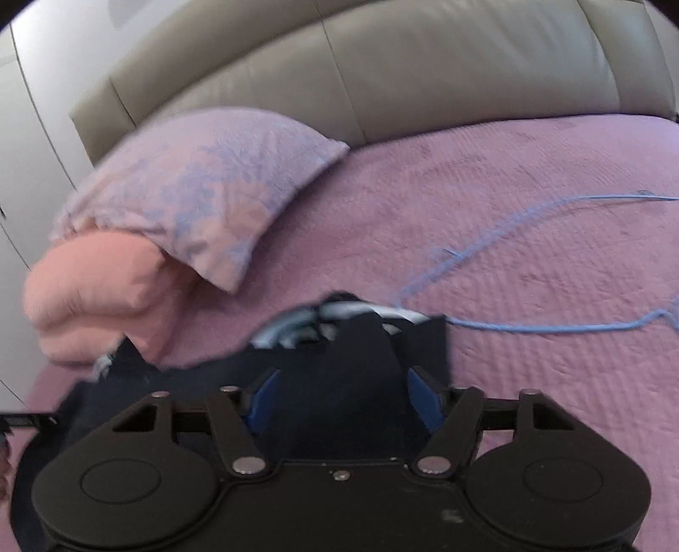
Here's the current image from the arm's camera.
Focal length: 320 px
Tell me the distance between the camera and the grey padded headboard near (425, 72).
518 mm
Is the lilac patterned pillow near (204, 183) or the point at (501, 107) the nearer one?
the lilac patterned pillow near (204, 183)
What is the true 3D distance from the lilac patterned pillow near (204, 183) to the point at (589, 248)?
445 mm
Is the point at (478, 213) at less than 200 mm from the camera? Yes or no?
no
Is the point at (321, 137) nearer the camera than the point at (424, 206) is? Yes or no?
no
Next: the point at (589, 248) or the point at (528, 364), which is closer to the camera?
the point at (528, 364)
